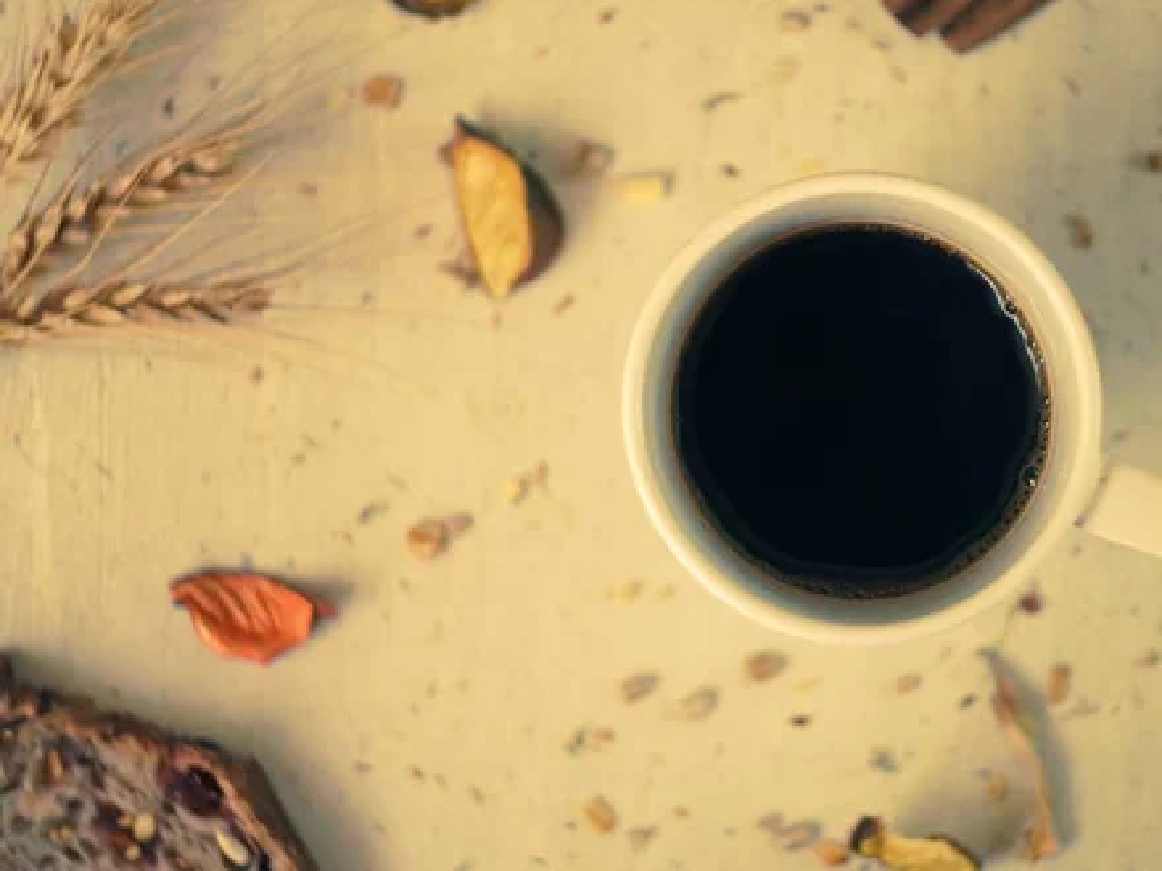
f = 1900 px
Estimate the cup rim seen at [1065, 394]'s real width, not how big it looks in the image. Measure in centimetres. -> Approx. 8.2 cm
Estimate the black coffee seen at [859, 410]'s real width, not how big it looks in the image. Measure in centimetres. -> Approx. 7.2 cm
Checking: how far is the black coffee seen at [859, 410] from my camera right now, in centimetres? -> Approx. 38.2 cm
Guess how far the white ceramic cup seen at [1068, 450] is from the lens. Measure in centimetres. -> Approx. 33.3 cm
